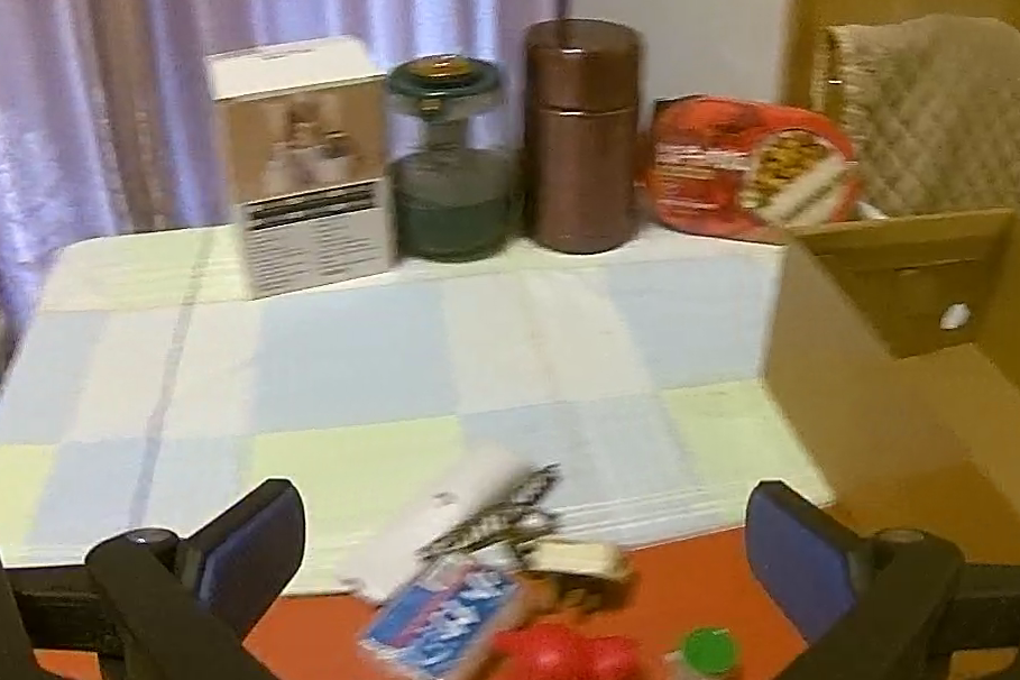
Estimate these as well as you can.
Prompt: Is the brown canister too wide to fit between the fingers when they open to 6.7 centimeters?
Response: yes

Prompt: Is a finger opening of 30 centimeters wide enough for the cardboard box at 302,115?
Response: yes

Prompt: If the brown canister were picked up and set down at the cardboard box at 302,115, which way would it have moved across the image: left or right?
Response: left

